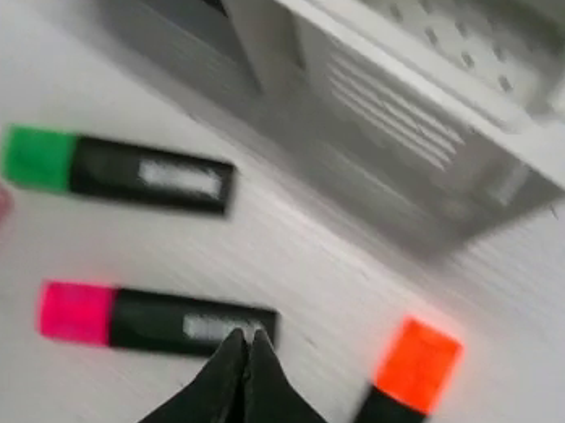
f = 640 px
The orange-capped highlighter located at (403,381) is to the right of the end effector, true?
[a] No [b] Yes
b
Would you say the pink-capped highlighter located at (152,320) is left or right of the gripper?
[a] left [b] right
a
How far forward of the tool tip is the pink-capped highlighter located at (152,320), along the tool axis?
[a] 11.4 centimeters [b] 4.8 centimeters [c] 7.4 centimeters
c
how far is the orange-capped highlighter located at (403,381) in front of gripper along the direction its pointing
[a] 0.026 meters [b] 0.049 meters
b
